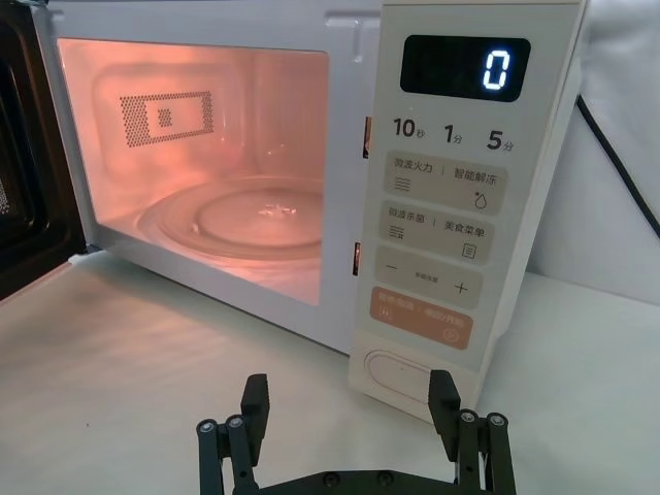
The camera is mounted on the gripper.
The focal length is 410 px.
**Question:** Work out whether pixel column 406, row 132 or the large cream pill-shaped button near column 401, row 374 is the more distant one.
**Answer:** the large cream pill-shaped button near column 401, row 374

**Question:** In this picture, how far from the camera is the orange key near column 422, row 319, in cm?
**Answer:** 23.1 centimeters

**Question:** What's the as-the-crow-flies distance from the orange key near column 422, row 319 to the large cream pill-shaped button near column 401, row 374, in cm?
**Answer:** 4.6 centimeters

